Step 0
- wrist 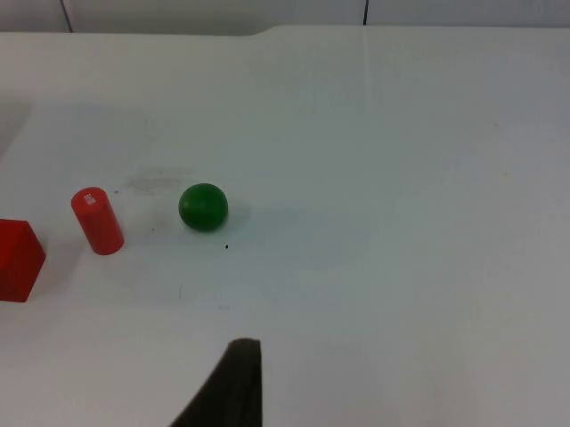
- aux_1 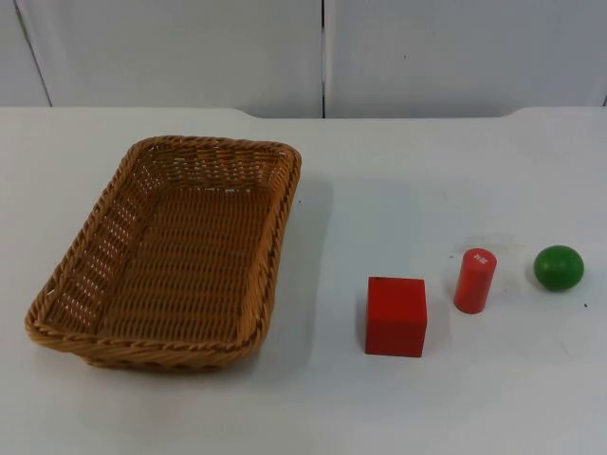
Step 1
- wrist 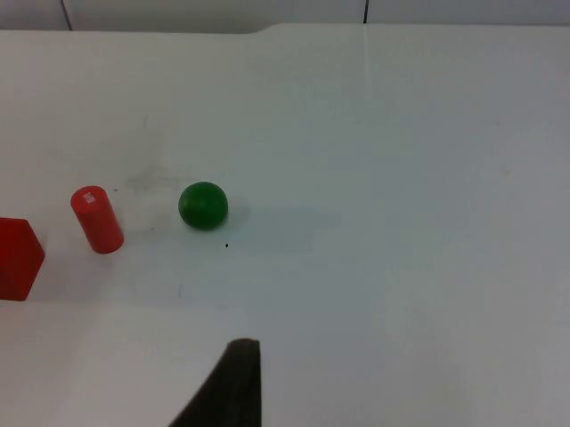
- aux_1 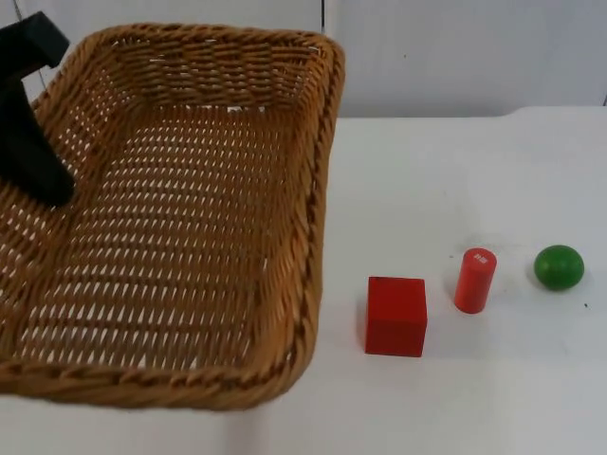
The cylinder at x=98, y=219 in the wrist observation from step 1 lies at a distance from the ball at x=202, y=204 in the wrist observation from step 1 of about 3.4 inches.
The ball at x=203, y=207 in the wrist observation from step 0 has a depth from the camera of 18.7 inches.
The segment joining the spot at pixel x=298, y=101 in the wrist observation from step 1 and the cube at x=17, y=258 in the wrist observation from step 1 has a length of 13.5 inches.
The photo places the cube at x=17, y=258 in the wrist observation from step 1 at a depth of 17.0 inches.
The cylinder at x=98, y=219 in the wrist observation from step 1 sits 17.5 inches from the camera.
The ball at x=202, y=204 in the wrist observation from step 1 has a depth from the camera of 18.7 inches.
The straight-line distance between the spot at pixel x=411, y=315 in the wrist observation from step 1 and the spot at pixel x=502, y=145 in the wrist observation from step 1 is 9.6 inches.
